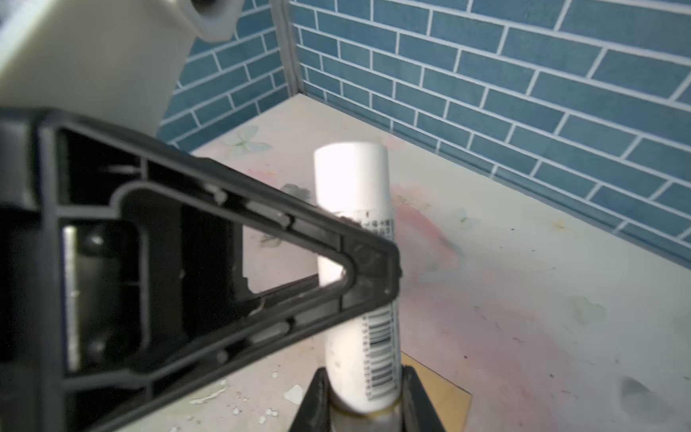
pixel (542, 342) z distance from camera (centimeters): 30.8
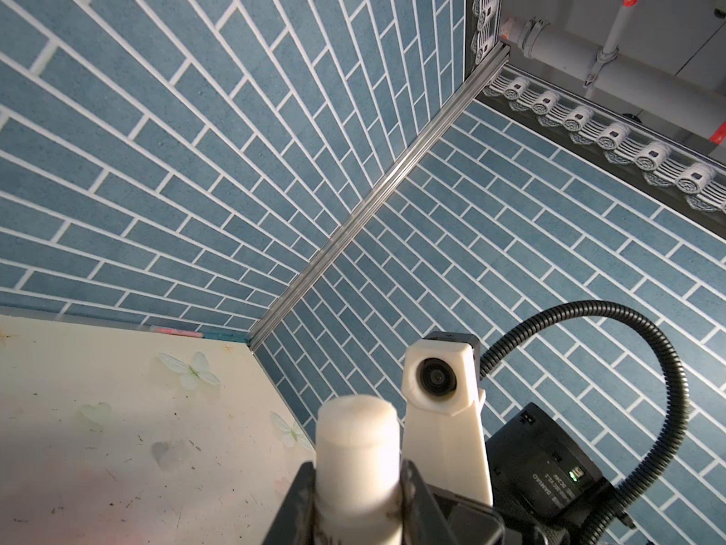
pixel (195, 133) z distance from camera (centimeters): 43.4
